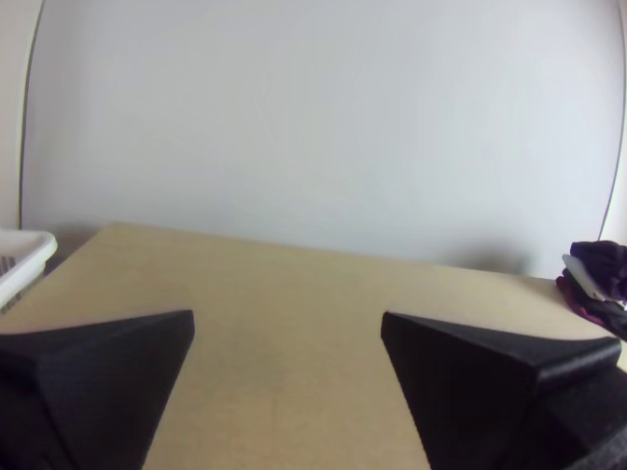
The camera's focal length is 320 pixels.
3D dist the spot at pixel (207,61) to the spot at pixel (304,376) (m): 0.568
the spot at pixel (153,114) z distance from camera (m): 0.553
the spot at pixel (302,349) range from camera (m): 0.310
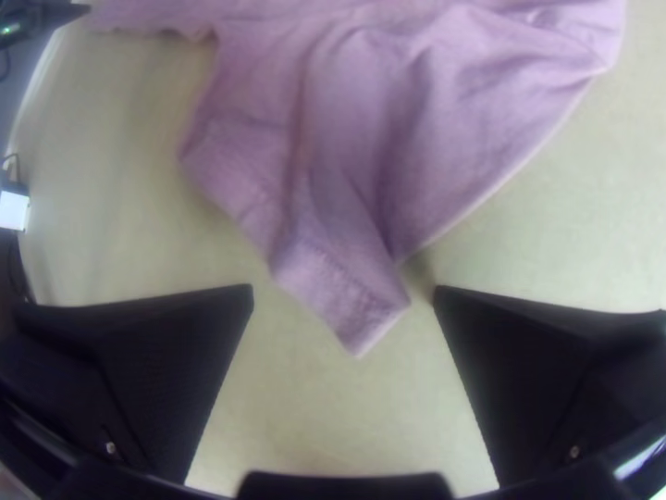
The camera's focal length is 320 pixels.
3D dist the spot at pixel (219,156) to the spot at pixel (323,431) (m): 0.147
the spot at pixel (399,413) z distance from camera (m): 0.120
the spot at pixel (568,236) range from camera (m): 0.097
